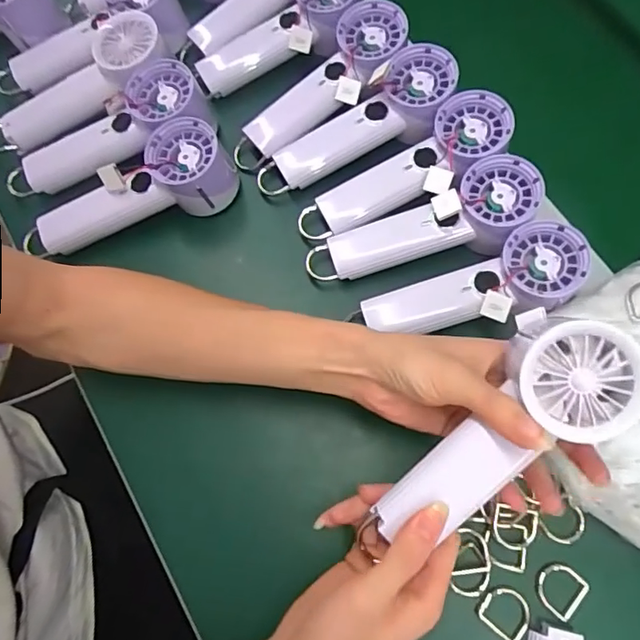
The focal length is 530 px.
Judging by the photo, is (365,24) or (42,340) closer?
(42,340)

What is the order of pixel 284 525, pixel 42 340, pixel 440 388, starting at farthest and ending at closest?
pixel 284 525 > pixel 42 340 > pixel 440 388

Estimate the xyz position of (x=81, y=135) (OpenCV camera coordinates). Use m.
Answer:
(-0.212, -0.165, 0.470)

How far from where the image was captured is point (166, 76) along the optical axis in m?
0.46

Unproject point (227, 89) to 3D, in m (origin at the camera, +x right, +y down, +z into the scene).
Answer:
(-0.089, -0.224, 0.512)

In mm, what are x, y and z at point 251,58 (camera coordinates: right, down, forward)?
(-65, -249, 502)

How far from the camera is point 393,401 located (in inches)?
13.56

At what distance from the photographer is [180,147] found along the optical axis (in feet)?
1.44

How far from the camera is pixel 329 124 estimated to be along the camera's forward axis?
46.8 cm

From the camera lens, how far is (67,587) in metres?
0.46

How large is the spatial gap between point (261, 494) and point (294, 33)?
41.0cm

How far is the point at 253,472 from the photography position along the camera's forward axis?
44.0 centimetres

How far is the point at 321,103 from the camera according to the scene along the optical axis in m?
0.48

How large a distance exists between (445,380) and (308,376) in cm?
9.6

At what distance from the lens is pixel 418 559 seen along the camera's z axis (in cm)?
28.9

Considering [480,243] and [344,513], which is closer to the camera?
[344,513]

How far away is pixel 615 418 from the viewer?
0.27m

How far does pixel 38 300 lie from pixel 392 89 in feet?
1.07

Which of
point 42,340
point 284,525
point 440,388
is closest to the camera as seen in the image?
point 440,388

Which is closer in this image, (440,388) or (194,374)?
(440,388)

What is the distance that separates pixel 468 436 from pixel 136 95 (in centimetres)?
39.2

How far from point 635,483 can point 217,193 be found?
15.12 inches

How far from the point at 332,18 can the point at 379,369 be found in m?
0.33
